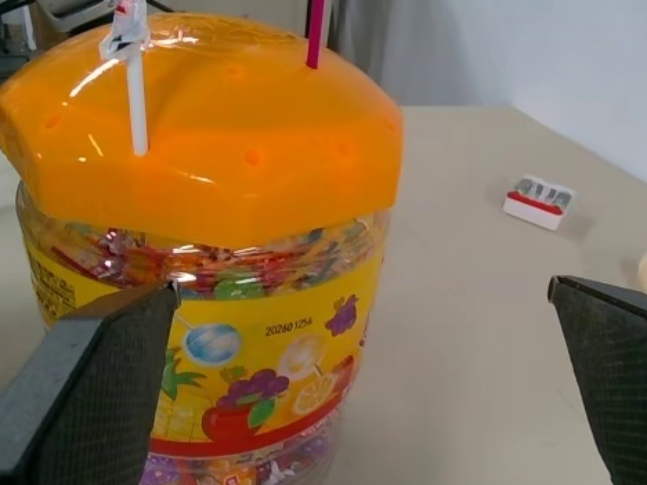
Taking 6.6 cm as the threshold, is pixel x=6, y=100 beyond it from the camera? yep
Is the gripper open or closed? It is open.
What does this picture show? A large clear jar of wrapped sweets with an orange lid stands on a pale table beside a small white and red object, with dark gripper fingers at the edges.
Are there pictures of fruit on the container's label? Yes, there are.
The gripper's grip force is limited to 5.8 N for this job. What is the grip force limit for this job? The grip force limit is 5.8 N.
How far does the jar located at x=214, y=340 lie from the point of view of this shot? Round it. 17 cm.
